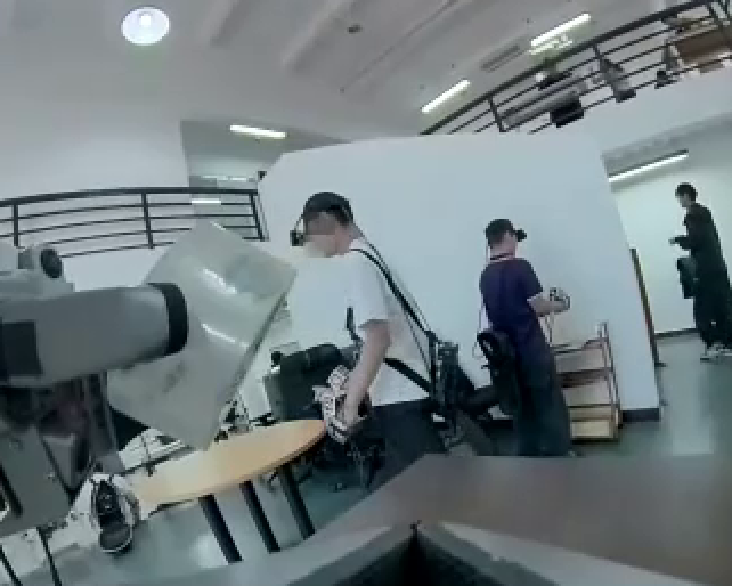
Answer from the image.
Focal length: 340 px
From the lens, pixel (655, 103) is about 2.92 m away.
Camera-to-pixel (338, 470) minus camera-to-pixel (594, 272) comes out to 0.84 m.
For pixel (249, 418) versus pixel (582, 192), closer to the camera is pixel (582, 192).
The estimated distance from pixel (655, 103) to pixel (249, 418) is 5.96 m.
